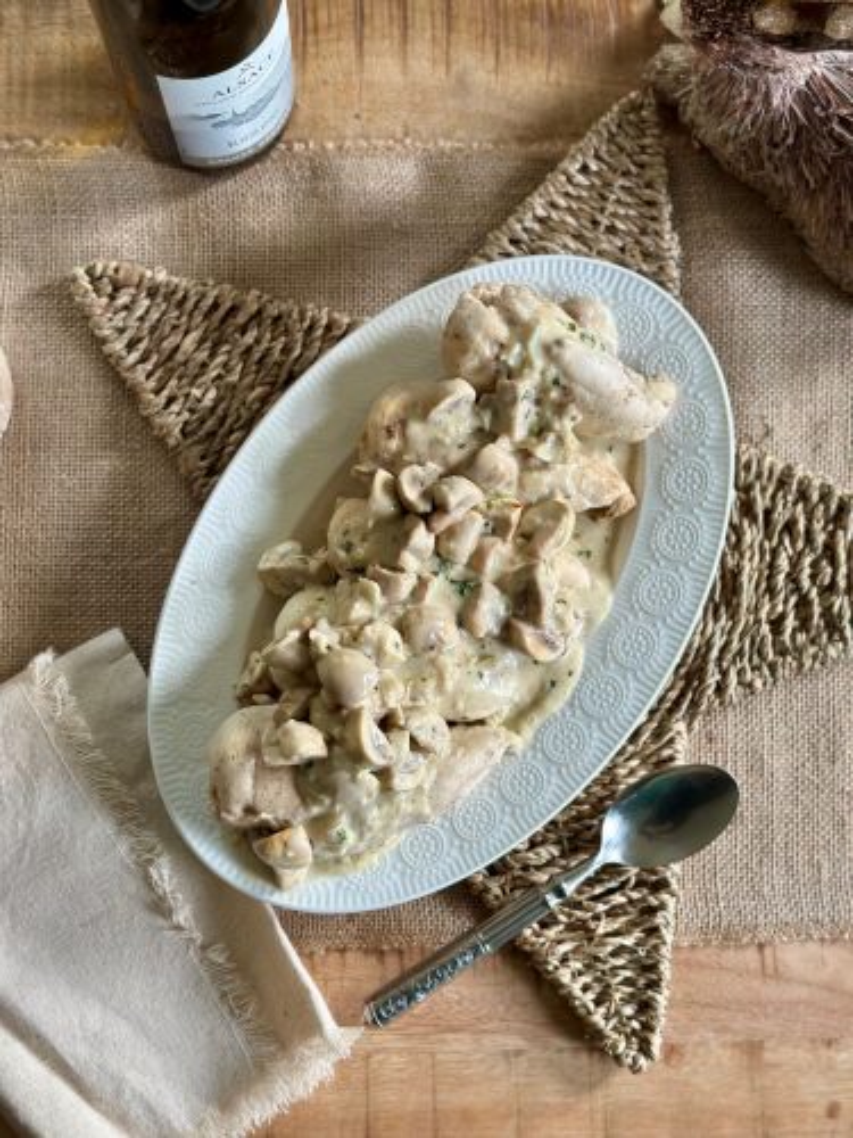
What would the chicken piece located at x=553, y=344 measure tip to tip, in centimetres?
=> 10.3 cm
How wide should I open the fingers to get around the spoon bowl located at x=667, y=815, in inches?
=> 1.6 in
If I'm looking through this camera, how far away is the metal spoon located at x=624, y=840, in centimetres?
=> 95.7 cm
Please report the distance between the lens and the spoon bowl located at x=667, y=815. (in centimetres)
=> 95.9 cm
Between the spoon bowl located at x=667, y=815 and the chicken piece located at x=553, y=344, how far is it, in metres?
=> 0.222 m
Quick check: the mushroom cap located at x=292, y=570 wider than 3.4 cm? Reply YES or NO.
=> NO
